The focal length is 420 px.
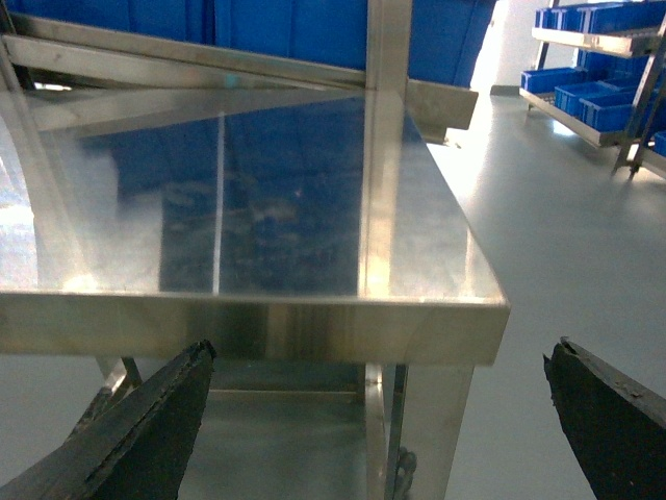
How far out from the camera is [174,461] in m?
0.083

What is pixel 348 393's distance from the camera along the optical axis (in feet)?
3.545

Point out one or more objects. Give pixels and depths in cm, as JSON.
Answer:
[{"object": "steel frame post", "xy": [385, 63], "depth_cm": 64.6}]

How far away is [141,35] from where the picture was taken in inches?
27.26

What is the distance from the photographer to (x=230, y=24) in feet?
2.302

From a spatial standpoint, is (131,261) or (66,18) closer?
(131,261)

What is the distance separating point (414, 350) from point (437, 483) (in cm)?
13.6

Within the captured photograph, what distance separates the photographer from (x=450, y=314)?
0.192 meters

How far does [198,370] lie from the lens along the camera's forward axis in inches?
3.68

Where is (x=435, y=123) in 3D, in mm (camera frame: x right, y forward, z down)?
(174, 739, -240)

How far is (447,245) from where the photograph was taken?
23.4 centimetres

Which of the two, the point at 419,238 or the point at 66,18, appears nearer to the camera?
the point at 419,238

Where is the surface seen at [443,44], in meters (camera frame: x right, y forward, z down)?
(0.181, 0.705, -0.365)

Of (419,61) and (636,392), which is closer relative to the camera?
(636,392)

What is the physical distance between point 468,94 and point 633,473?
737 millimetres

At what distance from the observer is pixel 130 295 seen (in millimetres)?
198

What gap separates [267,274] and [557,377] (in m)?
0.146
